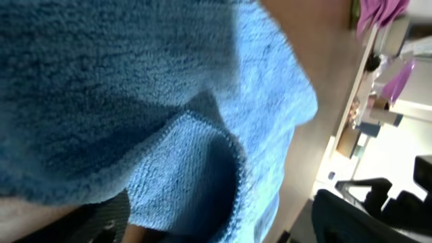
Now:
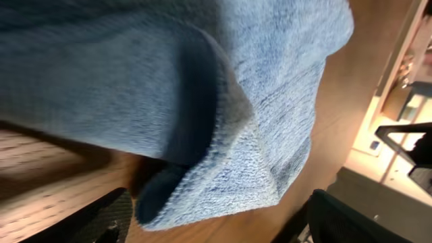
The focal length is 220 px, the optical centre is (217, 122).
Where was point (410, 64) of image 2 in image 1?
[356, 109]
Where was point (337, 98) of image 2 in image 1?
[302, 149]
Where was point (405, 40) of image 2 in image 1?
[352, 90]
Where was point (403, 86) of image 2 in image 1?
[353, 127]
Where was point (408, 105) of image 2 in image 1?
[358, 144]
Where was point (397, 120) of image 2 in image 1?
[350, 157]
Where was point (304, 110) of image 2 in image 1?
[276, 170]
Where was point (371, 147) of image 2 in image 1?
[329, 177]
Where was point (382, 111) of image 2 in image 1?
[337, 149]
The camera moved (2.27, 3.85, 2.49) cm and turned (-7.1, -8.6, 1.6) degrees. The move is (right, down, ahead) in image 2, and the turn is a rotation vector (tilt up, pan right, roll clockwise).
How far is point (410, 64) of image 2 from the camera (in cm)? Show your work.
Match in image 1: (356, 109)
Lens distortion: small
Corrected for the turn = (356, 109) rotated by (7.1, 8.6, -1.6) degrees = (410, 73)
Disparity in y = 73 - 64 = 9 px, too small to triangulate
Estimated depth ≈ 94.8 cm
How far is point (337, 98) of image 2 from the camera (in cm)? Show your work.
Match in image 1: (302, 149)
Lens distortion: small
Corrected for the turn = (302, 149) rotated by (7.1, 8.6, -1.6) degrees = (342, 120)
Disparity in y = 120 - 98 = 22 px
Pixels from centre = 120 - 122 = -2 px
Depth = (focal length * move down - pixels from centre * move ahead) / disparity = (220 * 3.85 - (-2) * 2.49) / 22 = (847 - (-4.98)) / 22 = 851.98 / 22 = 38.7 cm
